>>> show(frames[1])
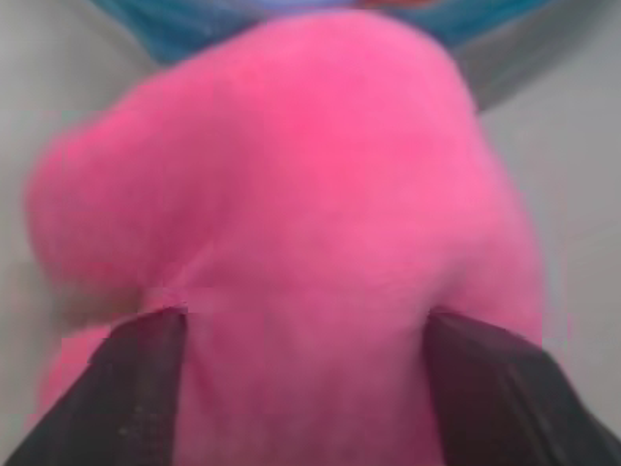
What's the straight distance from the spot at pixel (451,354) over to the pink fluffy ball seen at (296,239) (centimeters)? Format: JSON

{"value_cm": 2.6}

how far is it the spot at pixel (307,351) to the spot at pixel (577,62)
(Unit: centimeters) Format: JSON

{"value_cm": 13.8}

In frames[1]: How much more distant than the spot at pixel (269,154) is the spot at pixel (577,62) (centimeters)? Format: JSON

{"value_cm": 8.8}

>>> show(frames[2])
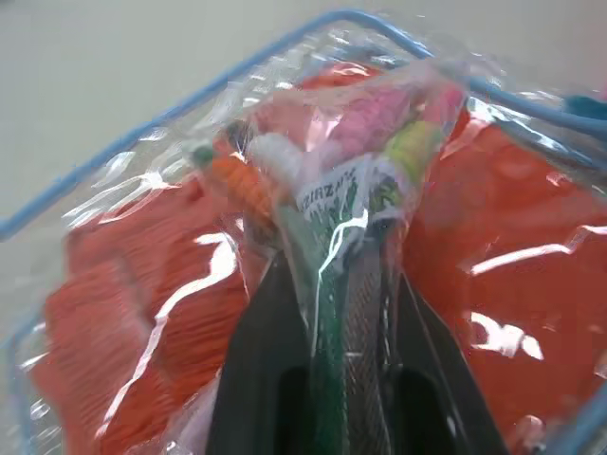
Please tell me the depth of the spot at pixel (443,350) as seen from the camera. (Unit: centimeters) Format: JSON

{"value_cm": 6.1}

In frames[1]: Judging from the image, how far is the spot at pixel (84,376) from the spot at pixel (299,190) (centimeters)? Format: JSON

{"value_cm": 4.0}

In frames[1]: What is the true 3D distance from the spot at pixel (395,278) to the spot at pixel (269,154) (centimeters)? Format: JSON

{"value_cm": 2.7}

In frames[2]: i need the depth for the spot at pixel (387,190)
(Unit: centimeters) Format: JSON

{"value_cm": 7.1}

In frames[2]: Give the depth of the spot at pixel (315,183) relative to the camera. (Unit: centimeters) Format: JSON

{"value_cm": 7.5}

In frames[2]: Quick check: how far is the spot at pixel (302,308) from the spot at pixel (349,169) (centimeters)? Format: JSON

{"value_cm": 2.9}

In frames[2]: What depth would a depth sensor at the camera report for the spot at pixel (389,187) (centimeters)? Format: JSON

{"value_cm": 7.2}

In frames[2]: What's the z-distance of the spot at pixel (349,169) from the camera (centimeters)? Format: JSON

{"value_cm": 7.3}

